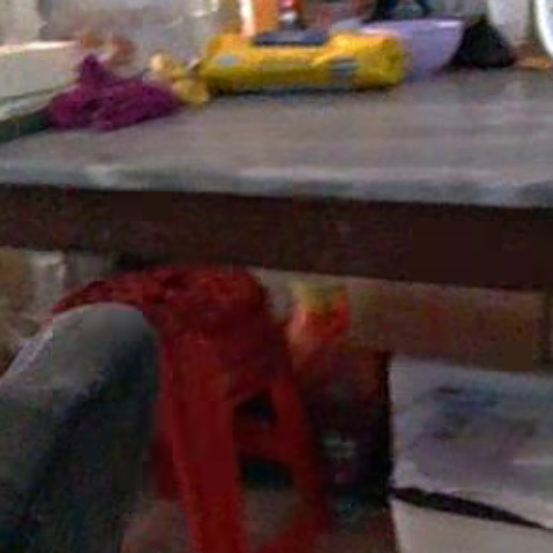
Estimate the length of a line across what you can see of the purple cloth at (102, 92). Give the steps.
Physical size ≈ 12.1 cm
Edge pixels: (62, 92), (175, 92)
Size in the image = 175 − 62 = 113 px
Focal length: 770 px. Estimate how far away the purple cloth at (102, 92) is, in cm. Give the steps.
Depth = focal length × physical size / size in the image = 770 × 12.1 / 113 = 82.5 cm
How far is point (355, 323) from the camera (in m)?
1.196
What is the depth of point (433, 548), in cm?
101.0
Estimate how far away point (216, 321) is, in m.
0.948
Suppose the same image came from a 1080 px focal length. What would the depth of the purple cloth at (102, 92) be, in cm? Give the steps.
Depth = focal length × physical size / size in the image = 1080 × 12.1 / 113 = 115.6 cm
